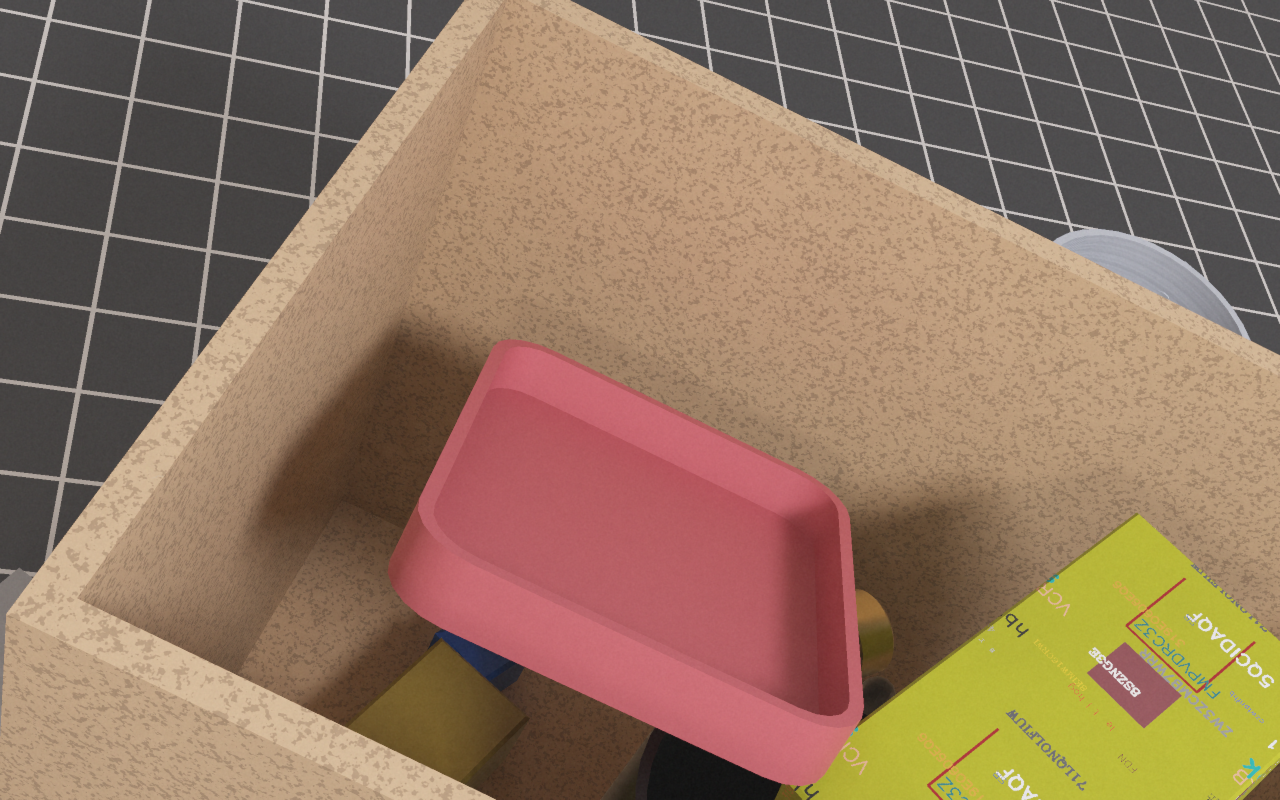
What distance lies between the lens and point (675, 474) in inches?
15.84

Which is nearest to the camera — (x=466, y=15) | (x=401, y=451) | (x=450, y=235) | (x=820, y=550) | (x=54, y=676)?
(x=54, y=676)

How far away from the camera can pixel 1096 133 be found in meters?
0.812

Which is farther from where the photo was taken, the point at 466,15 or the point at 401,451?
the point at 401,451

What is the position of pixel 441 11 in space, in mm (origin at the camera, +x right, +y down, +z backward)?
(-87, -171, -703)

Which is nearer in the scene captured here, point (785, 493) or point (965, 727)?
point (965, 727)

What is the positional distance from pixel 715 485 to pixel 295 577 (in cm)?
16.8

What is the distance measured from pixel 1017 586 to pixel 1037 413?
69mm

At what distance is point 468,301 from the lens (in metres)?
0.447

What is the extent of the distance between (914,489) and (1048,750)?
12.0 centimetres

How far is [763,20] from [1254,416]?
441mm

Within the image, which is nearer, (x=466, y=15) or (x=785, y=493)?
(x=466, y=15)

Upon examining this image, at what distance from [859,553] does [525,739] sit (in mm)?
122

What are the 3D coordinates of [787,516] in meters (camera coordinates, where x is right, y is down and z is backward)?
(0.038, 0.030, -0.409)

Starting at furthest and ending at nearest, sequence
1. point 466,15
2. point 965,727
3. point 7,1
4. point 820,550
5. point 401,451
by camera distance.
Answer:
point 7,1 > point 401,451 > point 820,550 > point 466,15 > point 965,727

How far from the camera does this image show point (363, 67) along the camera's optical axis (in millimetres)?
666

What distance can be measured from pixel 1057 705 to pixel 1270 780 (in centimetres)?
16.3

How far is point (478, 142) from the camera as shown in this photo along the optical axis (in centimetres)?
40.6

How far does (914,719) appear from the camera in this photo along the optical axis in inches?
13.14

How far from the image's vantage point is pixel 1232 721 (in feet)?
1.127

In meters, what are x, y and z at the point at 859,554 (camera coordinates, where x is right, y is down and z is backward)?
(0.064, 0.045, -0.469)

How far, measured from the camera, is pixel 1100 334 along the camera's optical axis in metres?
0.386

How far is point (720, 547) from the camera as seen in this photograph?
37.9cm
